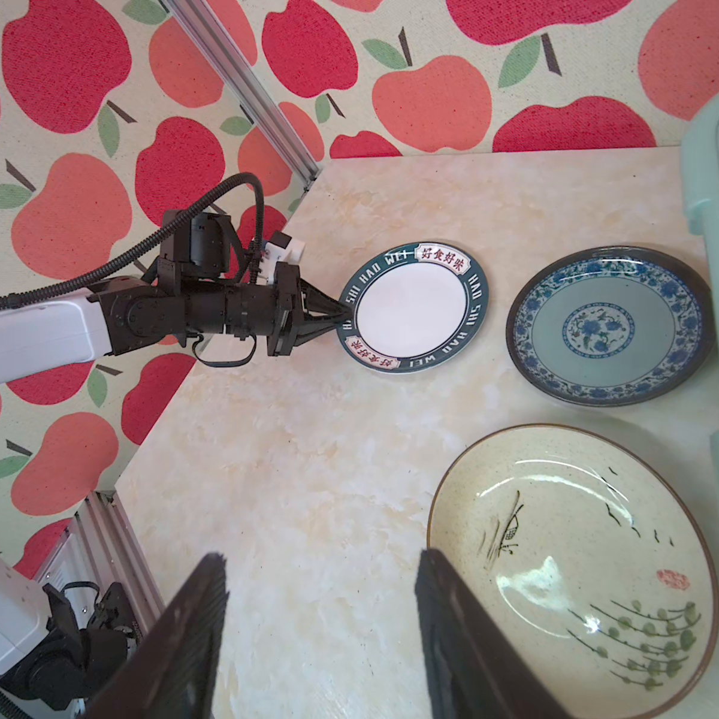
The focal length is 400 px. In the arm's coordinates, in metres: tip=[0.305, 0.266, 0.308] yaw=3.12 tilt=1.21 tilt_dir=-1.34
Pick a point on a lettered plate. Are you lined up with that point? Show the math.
Lettered plate: at (413, 307)
Where the gripper would land if it went straight down: (544, 642)
Offset right in the picture ≈ -0.040 m
Offset up in the picture ≈ 0.317 m
Picture right, in the arm's axes = (cos(yaw), sin(yaw)) = (cos(3.12), sin(3.12)) = (-1.000, 0.022)
Picture up, in the arm's axes = (-sin(yaw), cos(yaw)) = (-0.022, -1.000)
Move = offset right × picture right + offset up × picture up = -0.040 × (-1.000, 0.022) + 0.317 × (-0.022, -1.000) = (0.033, -0.318) m
Goal = tip + move = (0.305, 0.266) + (0.033, -0.318) = (0.338, -0.052) m
Distance to move = √(0.033² + (-0.318)²) = 0.320 m
Lined up (within 0.02 m)? 0.320 ≥ 0.02, so no
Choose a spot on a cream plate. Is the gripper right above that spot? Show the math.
Cream plate: at (572, 561)
Where the gripper would land if it went straight down: (544, 642)
Offset right in the picture ≈ 0.035 m
Offset up in the picture ≈ 0.045 m
Picture right, in the arm's axes = (cos(yaw), sin(yaw)) = (cos(3.12), sin(3.12)) = (-1.000, 0.022)
Picture up, in the arm's axes = (-sin(yaw), cos(yaw)) = (-0.022, -1.000)
Move = offset right × picture right + offset up × picture up = 0.035 × (-1.000, 0.022) + 0.045 × (-0.022, -1.000) = (-0.036, -0.044) m
Goal = tip + move = (0.305, 0.266) + (-0.036, -0.044) = (0.269, 0.222) m
Distance to move = √((-0.036)² + (-0.044)²) = 0.057 m
Lined up (within 0.02 m)? 0.057 ≥ 0.02, so no
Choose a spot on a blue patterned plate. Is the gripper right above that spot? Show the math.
Blue patterned plate: at (611, 325)
Where the gripper would land if it went straight down: (544, 642)
Offset right in the picture ≈ 0.128 m
Offset up in the picture ≈ 0.212 m
Picture right, in the arm's axes = (cos(yaw), sin(yaw)) = (cos(3.12), sin(3.12)) = (-1.000, 0.022)
Picture up, in the arm's axes = (-sin(yaw), cos(yaw)) = (-0.022, -1.000)
Move = offset right × picture right + offset up × picture up = 0.128 × (-1.000, 0.022) + 0.212 × (-0.022, -1.000) = (-0.133, -0.209) m
Goal = tip + move = (0.305, 0.266) + (-0.133, -0.209) = (0.172, 0.057) m
Distance to move = √((-0.133)² + (-0.209)²) = 0.248 m
Lined up (within 0.02 m)? 0.248 ≥ 0.02, so no
